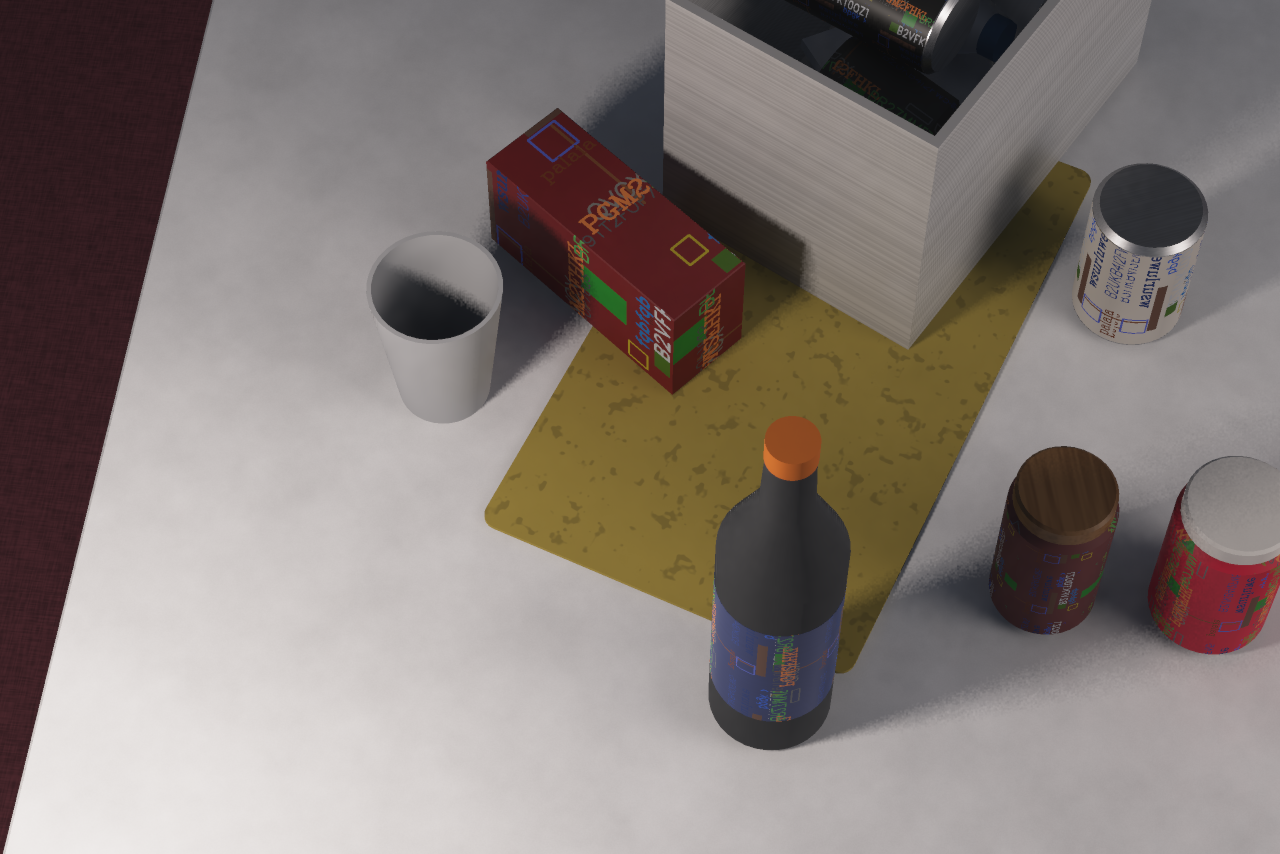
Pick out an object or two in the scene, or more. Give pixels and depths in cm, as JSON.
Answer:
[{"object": "cup", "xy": [438, 306], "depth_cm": 186.8}, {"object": "bottle", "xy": [778, 598], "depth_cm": 158.7}]

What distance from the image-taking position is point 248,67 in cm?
203.0

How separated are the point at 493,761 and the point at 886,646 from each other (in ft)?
0.84

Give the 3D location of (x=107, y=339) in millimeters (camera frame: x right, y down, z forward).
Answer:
(-509, -84, 2735)

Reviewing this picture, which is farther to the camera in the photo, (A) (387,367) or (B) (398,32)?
(B) (398,32)

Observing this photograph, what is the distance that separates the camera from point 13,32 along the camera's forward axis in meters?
2.93

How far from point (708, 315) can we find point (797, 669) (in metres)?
0.28

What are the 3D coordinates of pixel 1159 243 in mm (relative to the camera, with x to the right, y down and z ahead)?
(330, -116, 1817)

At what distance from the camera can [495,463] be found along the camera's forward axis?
185.9 cm

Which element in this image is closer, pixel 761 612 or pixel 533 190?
pixel 761 612

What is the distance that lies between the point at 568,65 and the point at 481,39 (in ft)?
0.22

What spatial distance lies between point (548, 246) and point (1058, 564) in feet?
1.34

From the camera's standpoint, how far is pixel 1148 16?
2.06 meters

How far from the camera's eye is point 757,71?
1.77 metres

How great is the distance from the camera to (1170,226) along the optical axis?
1824 mm

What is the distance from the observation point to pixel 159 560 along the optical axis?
5.972ft

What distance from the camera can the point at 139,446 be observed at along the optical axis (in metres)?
1.86
